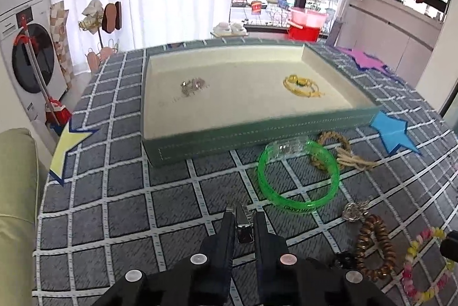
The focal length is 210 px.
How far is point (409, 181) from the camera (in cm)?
20.3
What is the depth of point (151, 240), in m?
0.142
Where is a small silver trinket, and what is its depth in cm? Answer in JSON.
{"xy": [192, 87], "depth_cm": 25.9}
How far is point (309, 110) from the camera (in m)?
0.260
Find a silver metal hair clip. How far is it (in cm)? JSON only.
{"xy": [243, 231], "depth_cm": 11.9}
